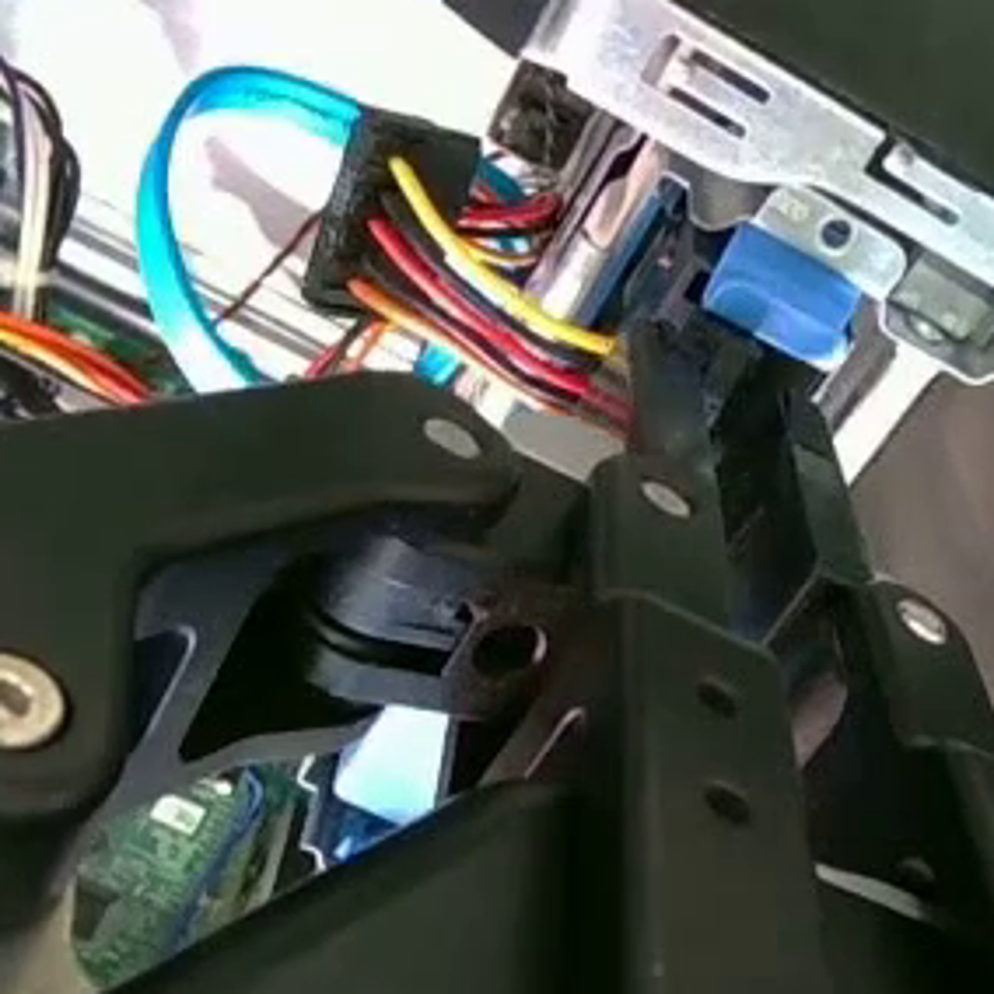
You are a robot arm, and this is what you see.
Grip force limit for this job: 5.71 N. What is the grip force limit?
5.71 N

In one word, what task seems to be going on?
Disassembly

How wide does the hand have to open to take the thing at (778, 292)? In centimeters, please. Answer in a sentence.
The physical width of the thing at (778, 292) comes out to 1.1 centimetres.

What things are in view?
Black gripper parts, coloured wires, a bright blue band, a black block, a green circuit board, and a metal bracket with a blue part are in view.

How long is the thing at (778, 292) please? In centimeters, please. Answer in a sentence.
The estimate for the length of the thing at (778, 292) is 1.7 centimetres.

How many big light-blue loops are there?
One

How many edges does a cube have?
Twelve edges

